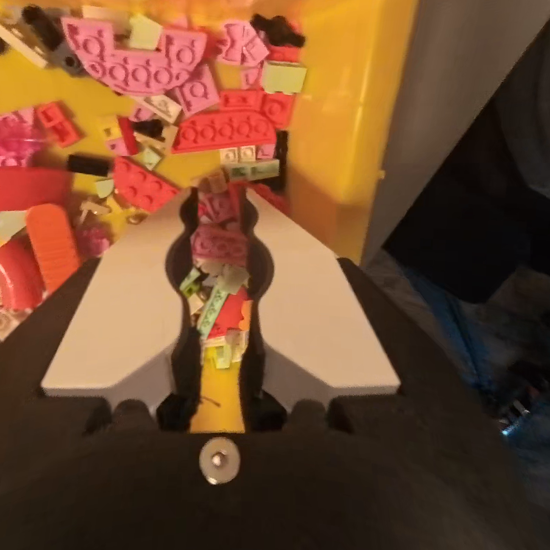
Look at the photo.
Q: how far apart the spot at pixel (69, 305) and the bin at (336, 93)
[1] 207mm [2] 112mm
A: 2
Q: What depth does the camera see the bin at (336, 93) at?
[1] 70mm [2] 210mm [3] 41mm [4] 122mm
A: 4
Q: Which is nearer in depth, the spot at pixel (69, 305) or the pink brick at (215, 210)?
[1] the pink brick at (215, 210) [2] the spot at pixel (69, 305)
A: 2
